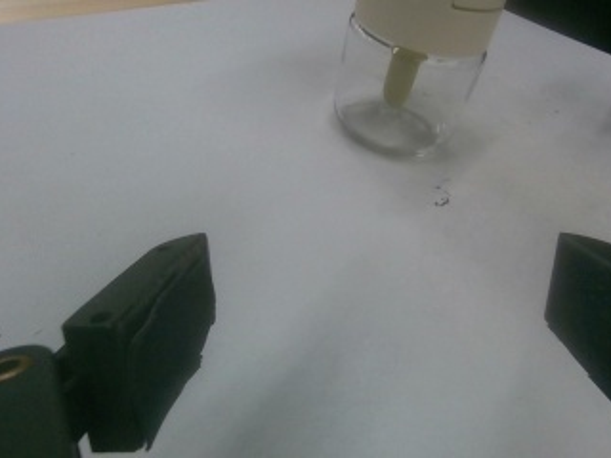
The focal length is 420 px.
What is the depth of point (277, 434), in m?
0.143
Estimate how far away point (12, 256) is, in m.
0.171
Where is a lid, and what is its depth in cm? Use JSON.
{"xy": [440, 27], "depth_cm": 20.8}
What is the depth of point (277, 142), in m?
0.261
